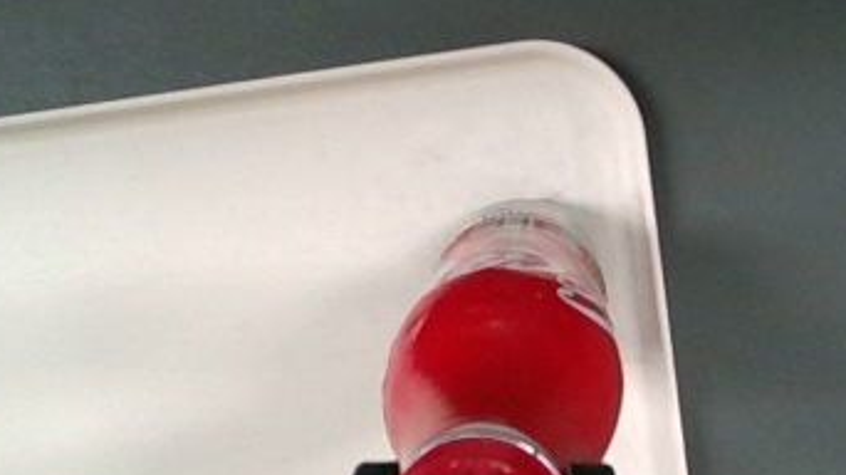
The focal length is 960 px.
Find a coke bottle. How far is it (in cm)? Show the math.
Location: (505, 374)
Opposite edges: (386, 430), (611, 434)
Size in pixels = √((611 - 386)² + (434 - 430)²) = 225 px
Real size ≈ 4.3 cm
Distance = focal length × real size / size in pixels = 960 × 4.3 / 225 = 18.3 cm
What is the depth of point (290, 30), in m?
0.316
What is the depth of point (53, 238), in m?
0.324
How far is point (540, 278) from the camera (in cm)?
20.4
